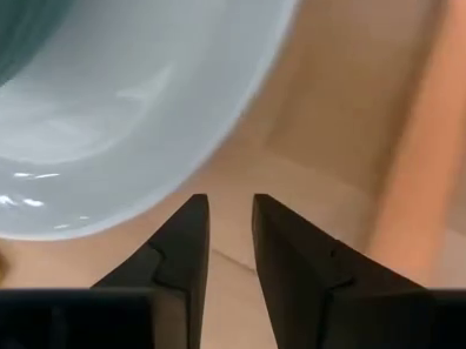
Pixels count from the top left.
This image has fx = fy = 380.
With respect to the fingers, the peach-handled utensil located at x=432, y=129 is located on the right.
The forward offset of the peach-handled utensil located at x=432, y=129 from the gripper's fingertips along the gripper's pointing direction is 16 millimeters.
